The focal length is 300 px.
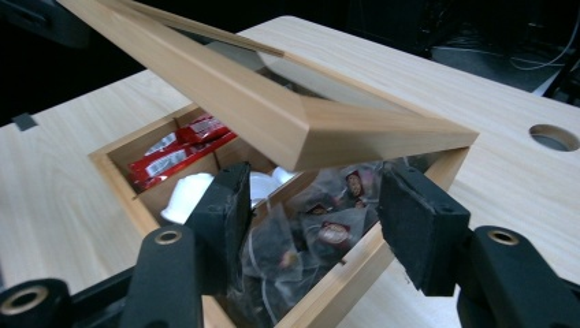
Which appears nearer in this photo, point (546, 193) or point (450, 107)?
point (546, 193)

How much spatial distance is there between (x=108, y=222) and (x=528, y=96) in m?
0.55

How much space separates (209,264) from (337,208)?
16.8cm

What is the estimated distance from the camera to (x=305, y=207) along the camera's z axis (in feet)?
0.77

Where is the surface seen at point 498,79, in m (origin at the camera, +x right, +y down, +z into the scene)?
(1.118, -0.453, 1.568)

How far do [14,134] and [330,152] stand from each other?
51.1cm

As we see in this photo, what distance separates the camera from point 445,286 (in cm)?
7.3

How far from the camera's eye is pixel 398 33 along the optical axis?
1.67 meters

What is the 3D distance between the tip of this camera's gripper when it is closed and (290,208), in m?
0.12

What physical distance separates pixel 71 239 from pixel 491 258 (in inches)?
13.37

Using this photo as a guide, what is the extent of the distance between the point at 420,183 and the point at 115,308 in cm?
7.9

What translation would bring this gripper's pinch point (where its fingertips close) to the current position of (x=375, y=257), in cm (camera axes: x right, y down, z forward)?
(4.7, 5.1, 7.8)

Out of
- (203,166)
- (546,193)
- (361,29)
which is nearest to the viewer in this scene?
(203,166)

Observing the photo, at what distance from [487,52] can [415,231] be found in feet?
7.13

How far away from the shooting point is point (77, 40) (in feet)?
0.60

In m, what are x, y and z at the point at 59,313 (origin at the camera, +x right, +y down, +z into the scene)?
(-0.041, 0.026, 0.052)

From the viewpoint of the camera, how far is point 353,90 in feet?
0.98

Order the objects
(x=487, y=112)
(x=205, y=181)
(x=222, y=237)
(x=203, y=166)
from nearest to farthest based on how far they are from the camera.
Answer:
(x=222, y=237), (x=205, y=181), (x=203, y=166), (x=487, y=112)

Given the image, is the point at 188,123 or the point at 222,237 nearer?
the point at 222,237

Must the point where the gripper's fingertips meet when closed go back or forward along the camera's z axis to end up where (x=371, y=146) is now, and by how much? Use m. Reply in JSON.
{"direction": "back", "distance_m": 0.022}

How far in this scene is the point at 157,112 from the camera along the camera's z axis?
42.6 cm

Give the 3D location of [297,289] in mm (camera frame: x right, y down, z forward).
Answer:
(6, 84, 201)

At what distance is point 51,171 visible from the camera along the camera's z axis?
35.1cm

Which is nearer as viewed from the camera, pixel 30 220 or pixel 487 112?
pixel 30 220

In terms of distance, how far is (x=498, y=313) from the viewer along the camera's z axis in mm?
51

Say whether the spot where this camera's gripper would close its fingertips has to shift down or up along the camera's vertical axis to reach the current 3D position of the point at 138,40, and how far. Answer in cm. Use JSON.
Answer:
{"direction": "up", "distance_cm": 6.0}

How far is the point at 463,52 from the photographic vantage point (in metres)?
1.79
